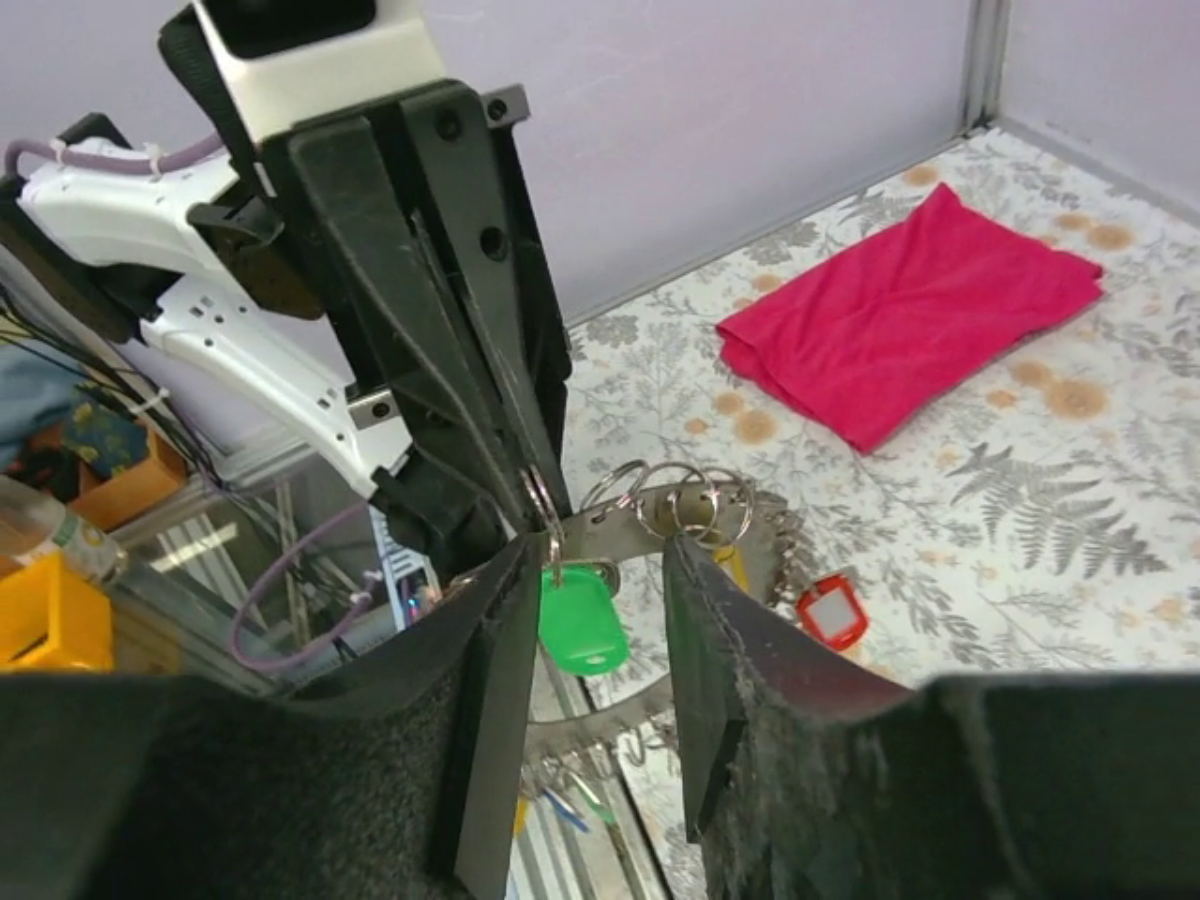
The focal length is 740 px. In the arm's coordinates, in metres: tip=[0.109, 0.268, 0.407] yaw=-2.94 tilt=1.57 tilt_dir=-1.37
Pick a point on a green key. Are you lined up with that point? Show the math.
Green key: at (582, 632)
Going straight down, the gripper lands at: (776, 893)
Gap right in the image ≈ -0.021 m
Gap up in the image ≈ 0.009 m
Image right, in the arm's axes = (cos(yaw), sin(yaw)) = (cos(-2.94), sin(-2.94)) = (-0.980, -0.200)
Image up, in the arm's axes = (-sin(yaw), cos(yaw)) = (0.200, -0.980)
Move = gap right × image right + gap up × image up = -0.021 × (-0.980, -0.200) + 0.009 × (0.200, -0.980) = (0.022, -0.005) m
Target = tip + move = (0.109, 0.268) + (0.022, -0.005) = (0.131, 0.263) m
Distance to move = √(0.022² + (-0.005)²) = 0.023 m
Lined up (within 0.02 m)? 0.023 ≥ 0.02, so no
